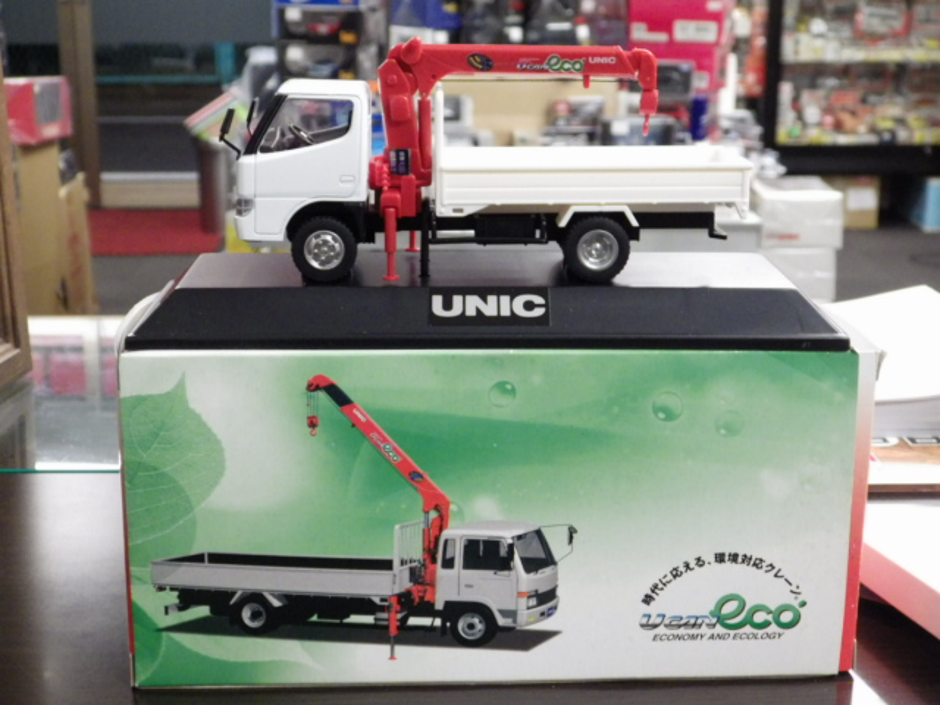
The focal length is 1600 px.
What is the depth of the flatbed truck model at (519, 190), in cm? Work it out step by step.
Endpoints: (237, 160), (752, 163)
Physical size ≈ 15.6 cm
Size in pixels = sqrt((752 - 237)^2 + (163 - 160)^2) = 515 px
Depth = focal length * physical size / size in pixels = 1600 * 15.6 / 515 = 48.5 cm
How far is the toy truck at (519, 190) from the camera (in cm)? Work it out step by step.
Endpoints: (234, 160), (750, 163)
Physical size ≈ 15.6 cm
Size in pixels = sqrt((750 - 234)^2 + (163 - 160)^2) = 516 px
Depth = focal length * physical size / size in pixels = 1600 * 15.6 / 516 = 48.4 cm
